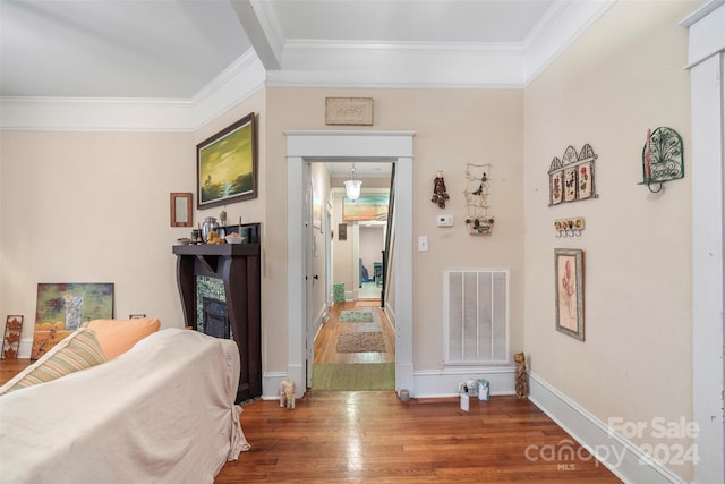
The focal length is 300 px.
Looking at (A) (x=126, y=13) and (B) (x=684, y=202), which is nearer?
(B) (x=684, y=202)

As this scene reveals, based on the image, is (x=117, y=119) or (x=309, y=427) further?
(x=117, y=119)

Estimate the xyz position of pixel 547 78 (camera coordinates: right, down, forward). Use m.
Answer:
(1.34, -1.18, 2.19)

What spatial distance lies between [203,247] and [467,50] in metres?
2.69

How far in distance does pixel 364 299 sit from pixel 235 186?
4.54m

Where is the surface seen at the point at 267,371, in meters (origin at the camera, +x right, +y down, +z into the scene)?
(-0.77, 1.05, 2.44)

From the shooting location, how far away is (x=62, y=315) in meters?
3.23

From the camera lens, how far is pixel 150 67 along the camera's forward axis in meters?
2.68

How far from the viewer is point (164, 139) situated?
324 cm

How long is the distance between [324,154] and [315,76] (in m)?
0.63

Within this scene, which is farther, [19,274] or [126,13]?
[19,274]

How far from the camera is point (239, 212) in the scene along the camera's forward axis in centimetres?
271

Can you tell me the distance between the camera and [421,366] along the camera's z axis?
2.47 metres

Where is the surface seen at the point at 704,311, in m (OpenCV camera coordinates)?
(1.38, 0.28, 1.22)

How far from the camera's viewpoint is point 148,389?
43.7 inches

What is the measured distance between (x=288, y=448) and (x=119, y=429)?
3.78 feet

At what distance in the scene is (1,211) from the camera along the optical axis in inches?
126

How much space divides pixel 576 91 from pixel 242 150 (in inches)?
98.8

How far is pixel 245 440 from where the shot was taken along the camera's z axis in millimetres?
1837

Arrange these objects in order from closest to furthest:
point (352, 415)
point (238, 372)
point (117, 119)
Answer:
point (238, 372), point (352, 415), point (117, 119)

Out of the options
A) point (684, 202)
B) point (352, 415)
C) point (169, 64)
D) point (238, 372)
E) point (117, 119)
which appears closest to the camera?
point (684, 202)

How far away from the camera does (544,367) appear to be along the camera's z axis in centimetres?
224

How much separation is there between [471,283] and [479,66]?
1786 mm
